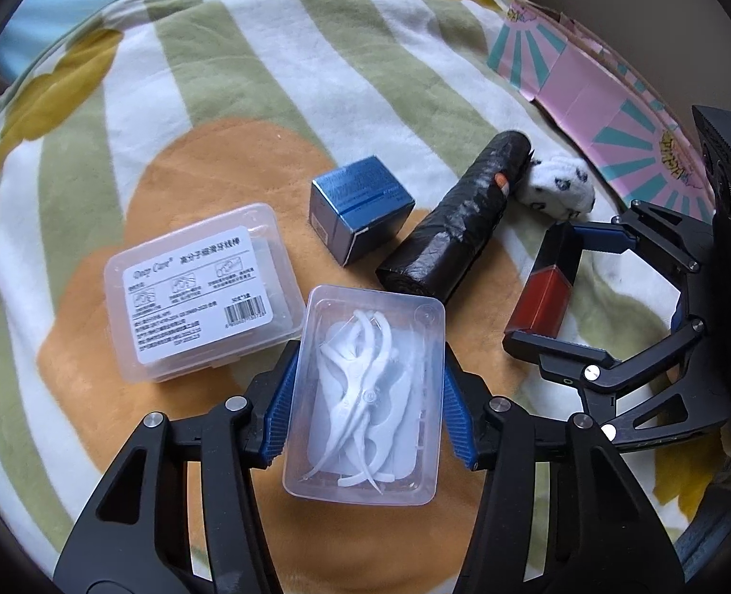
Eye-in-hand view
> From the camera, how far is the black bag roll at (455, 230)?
It's about 13.2cm away.
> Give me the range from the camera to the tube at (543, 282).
That's 13.4cm.
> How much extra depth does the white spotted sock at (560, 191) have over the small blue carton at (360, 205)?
About 3.5cm further away.
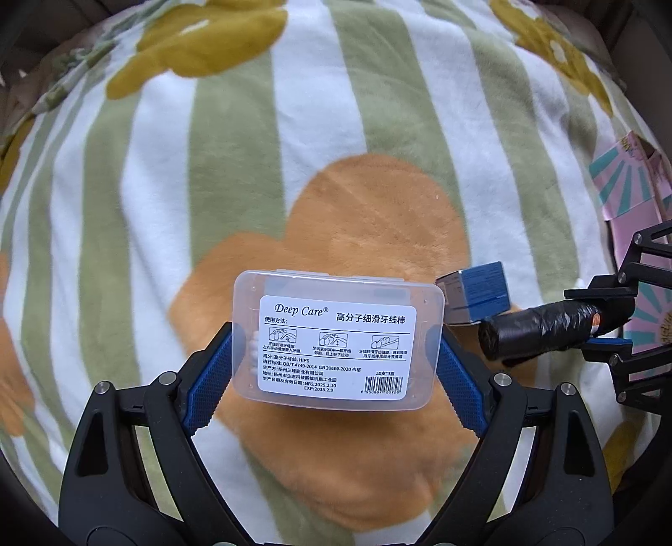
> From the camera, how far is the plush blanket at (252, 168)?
It's about 16.9cm away.
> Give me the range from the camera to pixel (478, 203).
That's 18.1cm.
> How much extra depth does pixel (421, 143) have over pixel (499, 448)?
About 13.8cm further away.
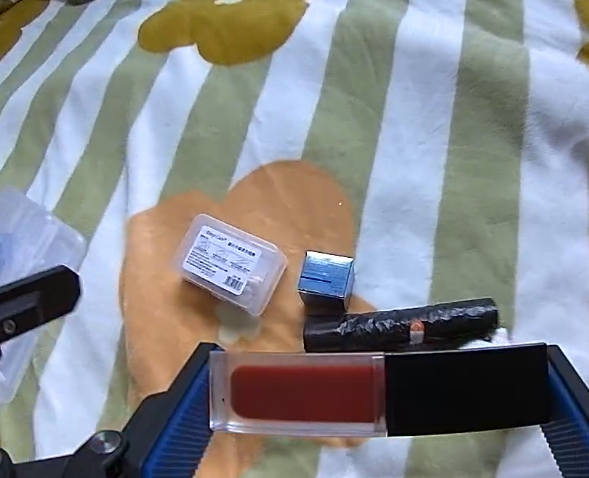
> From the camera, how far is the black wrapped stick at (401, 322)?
It's about 31.5cm away.
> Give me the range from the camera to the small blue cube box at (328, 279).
That's 34.0cm.
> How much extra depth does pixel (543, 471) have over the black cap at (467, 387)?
About 17.1cm further away.
